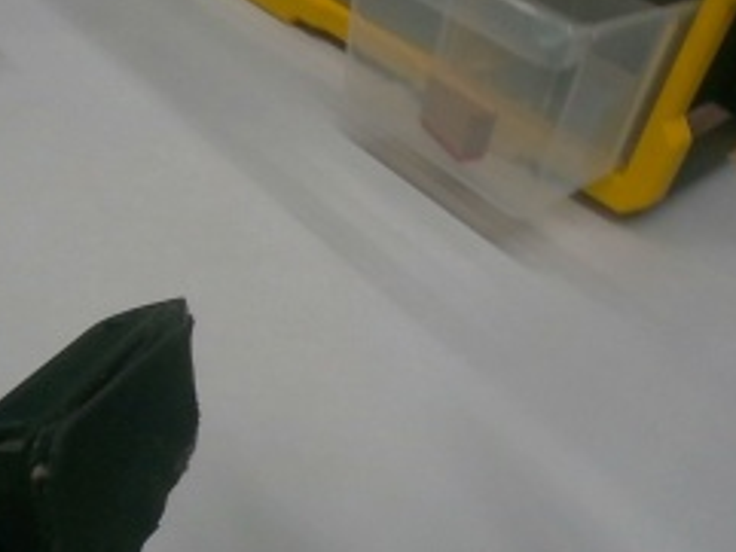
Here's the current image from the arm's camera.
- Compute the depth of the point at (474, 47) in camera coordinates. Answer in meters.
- 0.247 m.
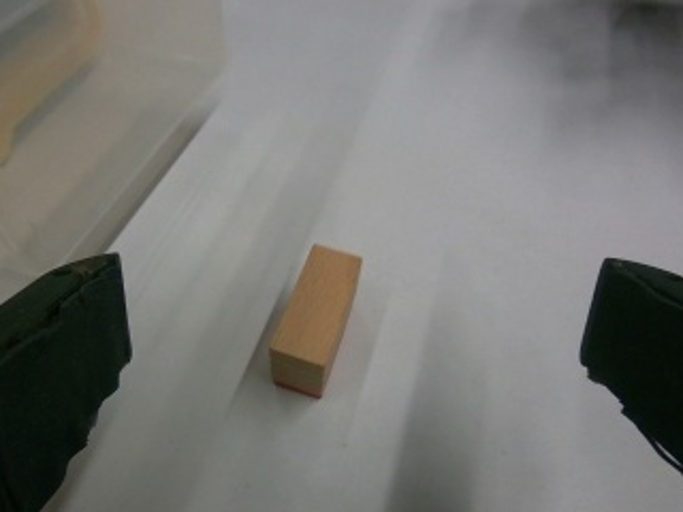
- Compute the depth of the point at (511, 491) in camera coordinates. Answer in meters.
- 0.124 m.
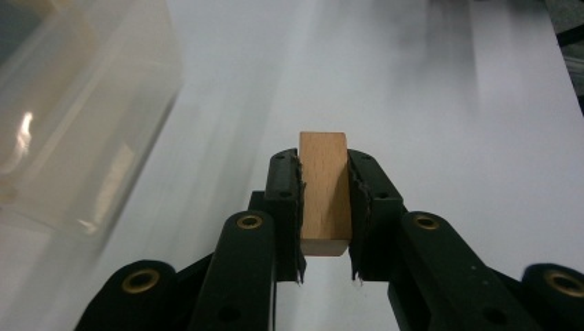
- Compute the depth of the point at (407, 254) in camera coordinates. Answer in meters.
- 0.065 m.
